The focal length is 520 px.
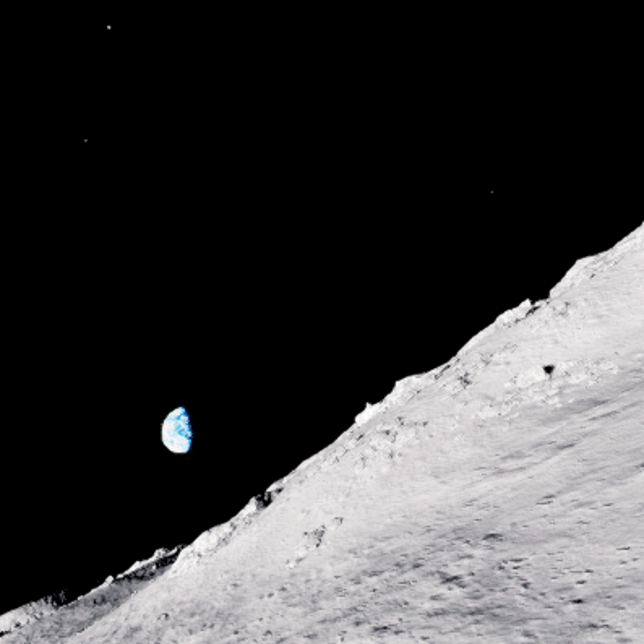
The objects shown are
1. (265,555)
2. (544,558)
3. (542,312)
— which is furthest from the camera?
(542,312)

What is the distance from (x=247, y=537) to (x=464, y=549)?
117 feet

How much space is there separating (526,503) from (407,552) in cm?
669

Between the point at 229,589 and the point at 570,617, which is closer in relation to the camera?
the point at 570,617

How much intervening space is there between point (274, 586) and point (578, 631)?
26193 mm

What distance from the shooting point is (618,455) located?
20210mm

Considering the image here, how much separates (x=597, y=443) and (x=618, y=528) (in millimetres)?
9262

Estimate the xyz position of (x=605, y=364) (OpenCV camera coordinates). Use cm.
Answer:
(2037, 321, 3584)

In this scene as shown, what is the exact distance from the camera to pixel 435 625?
15.4m

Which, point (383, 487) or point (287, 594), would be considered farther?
point (383, 487)

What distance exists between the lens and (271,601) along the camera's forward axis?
102 feet

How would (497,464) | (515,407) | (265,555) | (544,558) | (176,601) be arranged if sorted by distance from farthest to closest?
(176,601) → (265,555) → (515,407) → (497,464) → (544,558)

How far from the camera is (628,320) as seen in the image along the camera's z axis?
41.7 m

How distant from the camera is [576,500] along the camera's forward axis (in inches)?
725

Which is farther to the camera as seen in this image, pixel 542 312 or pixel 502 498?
pixel 542 312

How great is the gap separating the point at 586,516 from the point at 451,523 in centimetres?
911

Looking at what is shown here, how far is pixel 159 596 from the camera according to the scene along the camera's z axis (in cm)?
5204

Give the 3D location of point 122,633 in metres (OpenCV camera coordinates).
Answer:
(-17.32, 27.39, 44.28)

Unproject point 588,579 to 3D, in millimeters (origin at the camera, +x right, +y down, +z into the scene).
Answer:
(7274, 7105, 13221)

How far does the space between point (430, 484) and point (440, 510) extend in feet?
19.7

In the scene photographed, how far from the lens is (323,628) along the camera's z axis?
20875 mm

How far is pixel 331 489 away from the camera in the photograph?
4573 centimetres

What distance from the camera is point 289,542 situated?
133 feet
